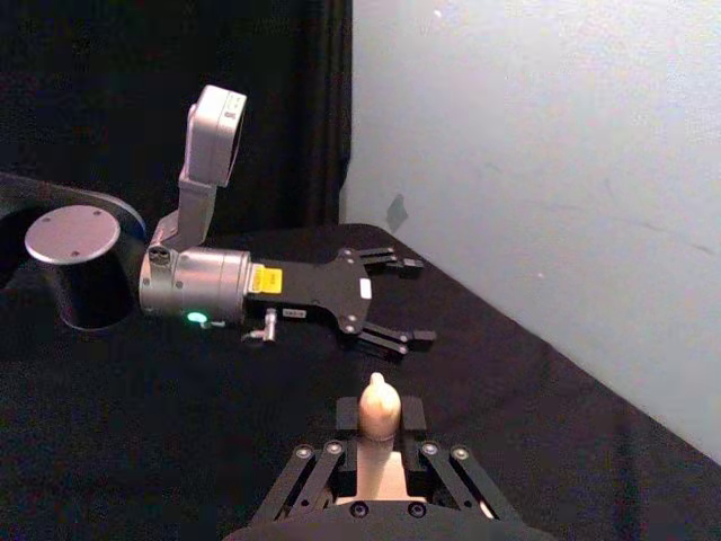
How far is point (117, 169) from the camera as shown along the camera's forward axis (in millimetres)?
832

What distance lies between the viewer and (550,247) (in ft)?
1.74

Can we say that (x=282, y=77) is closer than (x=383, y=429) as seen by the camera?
No

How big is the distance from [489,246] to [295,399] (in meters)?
0.35

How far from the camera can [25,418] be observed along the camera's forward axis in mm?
371

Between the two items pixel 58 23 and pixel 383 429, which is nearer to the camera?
pixel 383 429

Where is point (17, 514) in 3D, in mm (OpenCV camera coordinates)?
(-230, 165, 298)

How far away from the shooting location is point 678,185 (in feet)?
1.30

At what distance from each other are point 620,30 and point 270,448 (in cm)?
50.0

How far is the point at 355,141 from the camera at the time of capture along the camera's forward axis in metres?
0.92

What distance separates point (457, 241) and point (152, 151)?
0.60m

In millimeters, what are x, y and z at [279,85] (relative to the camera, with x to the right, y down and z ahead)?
(-156, -370, 880)

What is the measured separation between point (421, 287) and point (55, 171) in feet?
2.25

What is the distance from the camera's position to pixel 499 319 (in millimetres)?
585

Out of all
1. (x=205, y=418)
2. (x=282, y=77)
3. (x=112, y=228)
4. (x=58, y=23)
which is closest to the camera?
(x=112, y=228)

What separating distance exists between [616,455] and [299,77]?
823 millimetres

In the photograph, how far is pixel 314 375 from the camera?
1.524 feet

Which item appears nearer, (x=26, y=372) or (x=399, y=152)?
(x=26, y=372)

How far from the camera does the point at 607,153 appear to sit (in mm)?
449

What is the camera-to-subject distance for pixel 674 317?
1.359ft

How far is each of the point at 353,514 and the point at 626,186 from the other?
1.485ft

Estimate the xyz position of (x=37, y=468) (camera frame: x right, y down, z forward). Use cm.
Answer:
(-24.2, 14.9, 33.1)

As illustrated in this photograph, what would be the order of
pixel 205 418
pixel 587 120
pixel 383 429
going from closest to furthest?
pixel 383 429 < pixel 205 418 < pixel 587 120
